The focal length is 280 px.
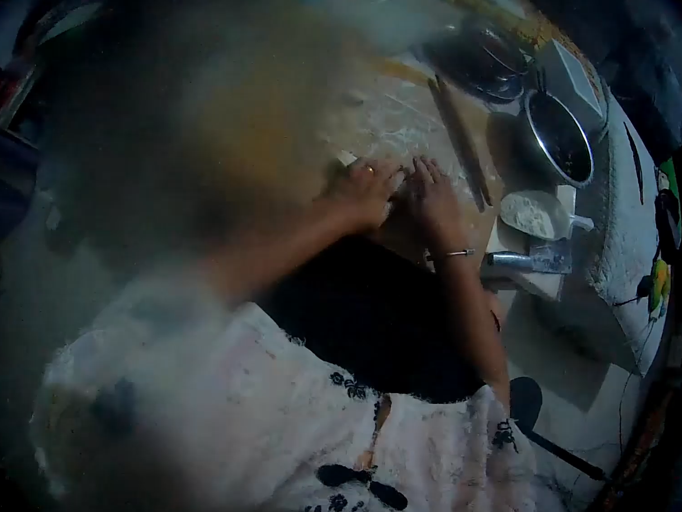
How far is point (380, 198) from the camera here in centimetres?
38.4

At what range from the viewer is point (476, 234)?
45.3 centimetres

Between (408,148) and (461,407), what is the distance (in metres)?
0.405

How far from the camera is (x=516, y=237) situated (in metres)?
0.476

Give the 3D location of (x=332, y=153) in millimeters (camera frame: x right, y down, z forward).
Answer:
(-13, -161, 417)

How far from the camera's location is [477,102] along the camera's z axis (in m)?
0.509

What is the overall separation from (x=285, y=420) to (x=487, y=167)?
0.523 m

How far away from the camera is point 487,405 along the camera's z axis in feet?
0.670

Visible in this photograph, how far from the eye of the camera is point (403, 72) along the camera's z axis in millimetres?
470

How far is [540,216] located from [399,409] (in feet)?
1.662

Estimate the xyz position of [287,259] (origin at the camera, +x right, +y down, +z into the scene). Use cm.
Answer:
(-6.2, 0.4, 31.7)

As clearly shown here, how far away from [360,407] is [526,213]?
19.54 inches

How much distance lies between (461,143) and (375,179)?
22.0 cm

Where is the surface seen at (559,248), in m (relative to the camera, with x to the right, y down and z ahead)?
(0.505, -0.022, 0.496)

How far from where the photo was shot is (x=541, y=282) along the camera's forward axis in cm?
48.2

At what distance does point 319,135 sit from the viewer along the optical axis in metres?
0.422

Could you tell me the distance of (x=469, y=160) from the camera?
1.512ft
